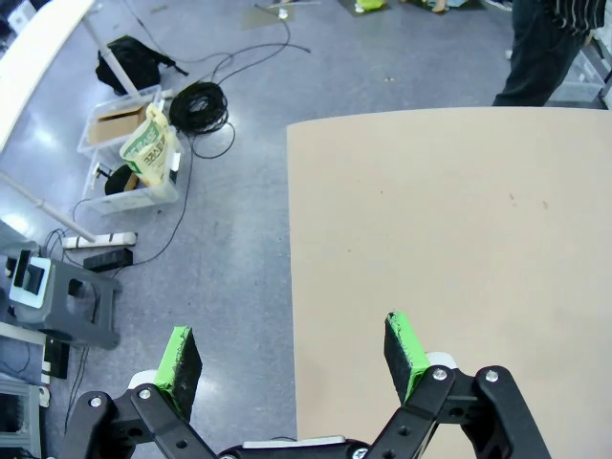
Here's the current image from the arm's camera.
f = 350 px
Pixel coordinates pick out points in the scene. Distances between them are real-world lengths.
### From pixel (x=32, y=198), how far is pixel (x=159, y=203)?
0.63 meters

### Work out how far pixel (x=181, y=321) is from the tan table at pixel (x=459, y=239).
1.22 meters

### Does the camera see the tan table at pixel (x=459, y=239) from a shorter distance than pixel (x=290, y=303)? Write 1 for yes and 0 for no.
1

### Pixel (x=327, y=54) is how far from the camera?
1.81 meters

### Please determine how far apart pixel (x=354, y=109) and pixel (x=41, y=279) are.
1.60 meters

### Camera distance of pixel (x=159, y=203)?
1.59 meters

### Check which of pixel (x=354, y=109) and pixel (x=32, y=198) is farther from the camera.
pixel (x=354, y=109)

